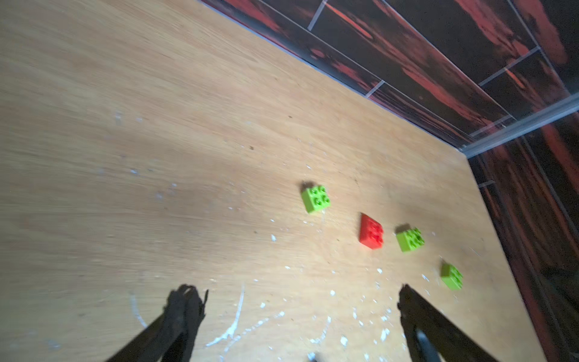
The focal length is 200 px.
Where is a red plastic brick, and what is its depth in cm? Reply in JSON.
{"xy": [371, 229], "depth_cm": 33.7}
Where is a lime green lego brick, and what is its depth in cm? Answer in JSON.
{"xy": [314, 196], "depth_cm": 29.8}
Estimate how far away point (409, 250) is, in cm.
36.7
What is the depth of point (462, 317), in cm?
39.7
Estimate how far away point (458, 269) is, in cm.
45.4
